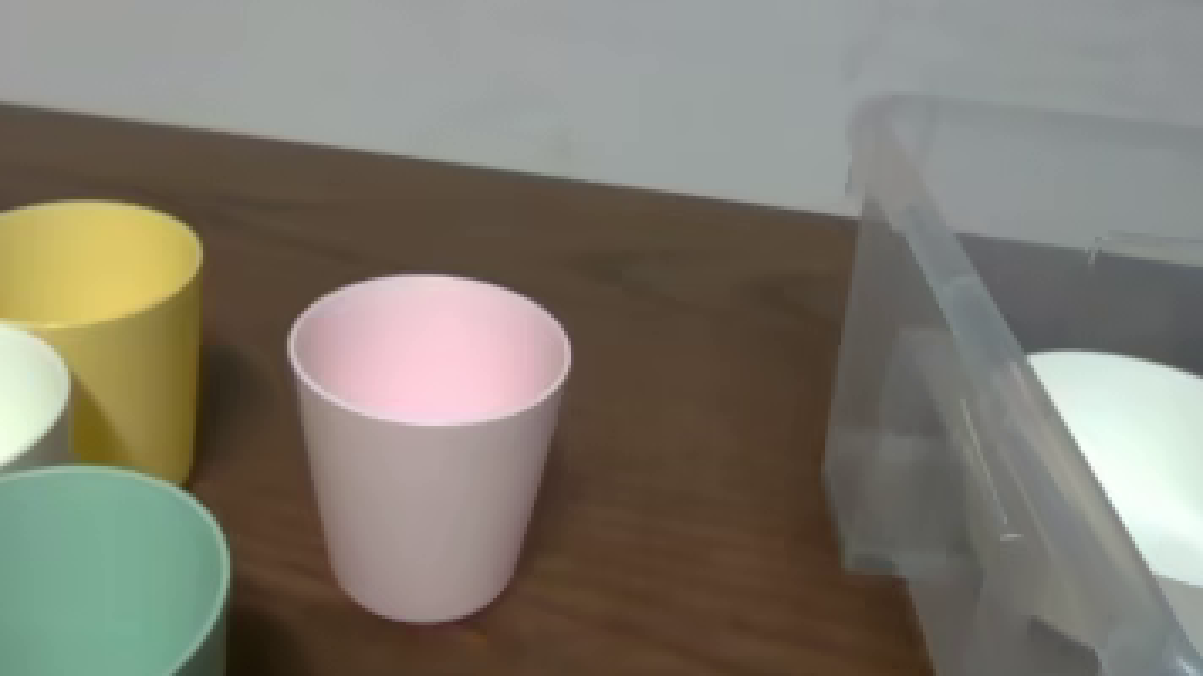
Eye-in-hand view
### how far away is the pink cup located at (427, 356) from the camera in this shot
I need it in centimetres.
34.2cm

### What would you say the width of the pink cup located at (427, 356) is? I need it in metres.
0.066m

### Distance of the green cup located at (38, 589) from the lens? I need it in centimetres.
25.4cm

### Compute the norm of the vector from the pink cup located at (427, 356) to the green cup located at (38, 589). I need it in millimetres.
130mm

